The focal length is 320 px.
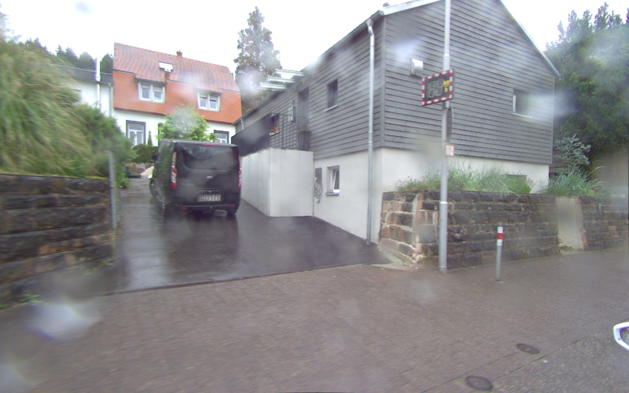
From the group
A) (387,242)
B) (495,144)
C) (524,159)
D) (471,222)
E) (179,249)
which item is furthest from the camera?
(524,159)

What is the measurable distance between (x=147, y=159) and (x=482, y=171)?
57.4 ft

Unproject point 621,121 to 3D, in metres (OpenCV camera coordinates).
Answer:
(9.97, -2.41, 10.54)

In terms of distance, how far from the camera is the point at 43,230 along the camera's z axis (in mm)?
4165

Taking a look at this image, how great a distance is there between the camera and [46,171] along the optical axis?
466 cm

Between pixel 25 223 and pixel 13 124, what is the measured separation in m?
1.34

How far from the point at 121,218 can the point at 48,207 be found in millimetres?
3440

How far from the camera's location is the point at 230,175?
8348 mm

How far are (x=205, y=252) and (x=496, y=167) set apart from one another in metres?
7.41

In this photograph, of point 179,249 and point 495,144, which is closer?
point 179,249

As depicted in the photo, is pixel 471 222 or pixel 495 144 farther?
pixel 495 144

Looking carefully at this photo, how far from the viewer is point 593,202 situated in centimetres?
923

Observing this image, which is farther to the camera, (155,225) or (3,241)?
(155,225)

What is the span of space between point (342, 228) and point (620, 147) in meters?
9.76

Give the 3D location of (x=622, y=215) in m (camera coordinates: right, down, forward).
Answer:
(9.66, 0.52, 10.19)

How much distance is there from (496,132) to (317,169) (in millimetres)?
5192

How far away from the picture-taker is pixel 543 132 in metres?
10.3

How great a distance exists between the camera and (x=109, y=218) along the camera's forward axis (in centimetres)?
521

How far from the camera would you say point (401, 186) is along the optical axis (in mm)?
7421

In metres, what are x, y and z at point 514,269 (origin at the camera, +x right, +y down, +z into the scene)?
(3.77, 1.29, 6.17)

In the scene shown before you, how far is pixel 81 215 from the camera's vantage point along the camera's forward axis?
469cm

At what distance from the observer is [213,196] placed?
27.1ft

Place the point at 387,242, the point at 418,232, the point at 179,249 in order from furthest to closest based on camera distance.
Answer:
the point at 179,249 > the point at 387,242 > the point at 418,232
